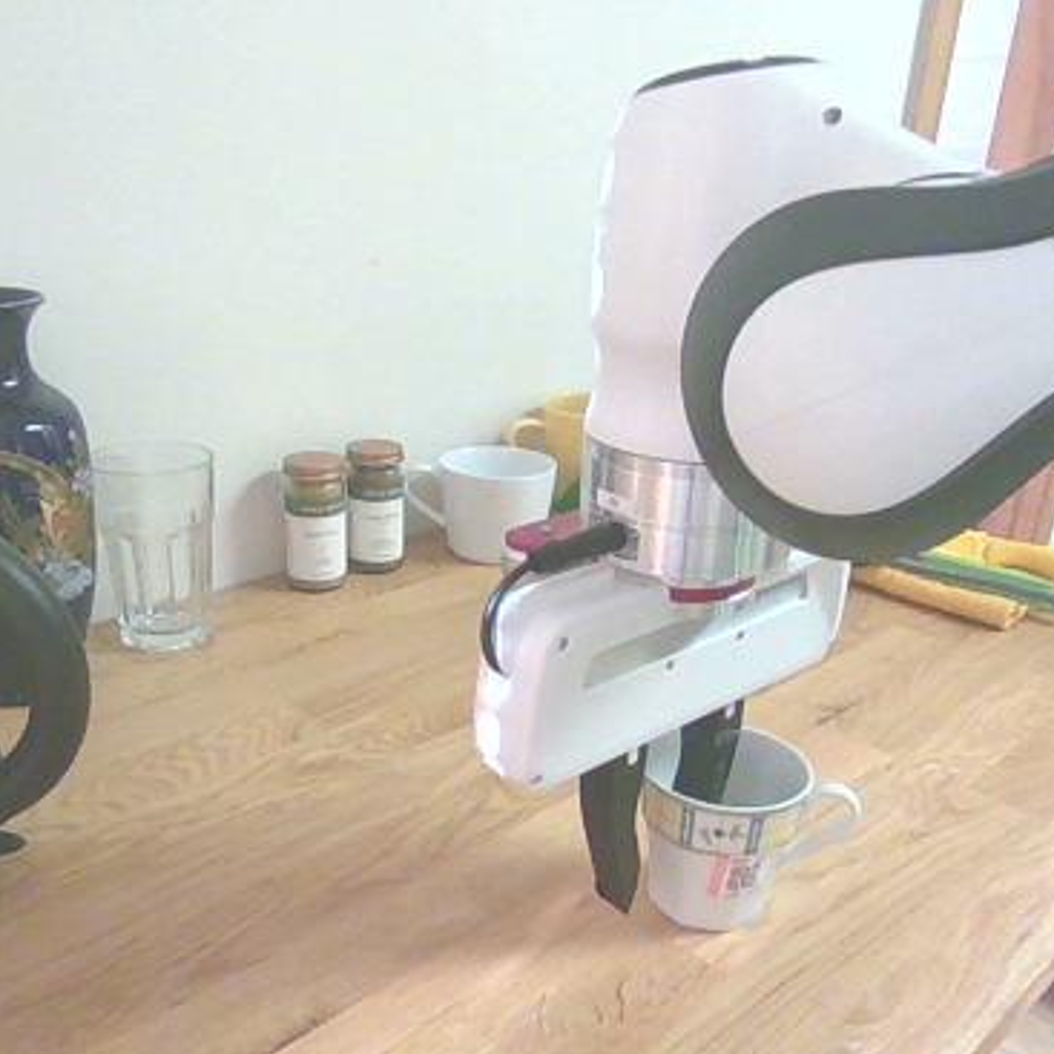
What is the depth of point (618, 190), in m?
0.39
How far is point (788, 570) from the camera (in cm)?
49.1
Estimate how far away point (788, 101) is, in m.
0.36
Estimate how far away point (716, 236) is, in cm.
37.3
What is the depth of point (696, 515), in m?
0.41
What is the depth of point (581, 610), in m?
0.41
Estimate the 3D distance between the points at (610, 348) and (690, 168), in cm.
6.9
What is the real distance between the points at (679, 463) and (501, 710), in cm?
11.3
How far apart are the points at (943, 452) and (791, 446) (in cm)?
3.7
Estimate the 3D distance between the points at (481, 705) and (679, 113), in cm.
22.0
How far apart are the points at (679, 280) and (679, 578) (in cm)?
11.5
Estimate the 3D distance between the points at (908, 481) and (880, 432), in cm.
1.5
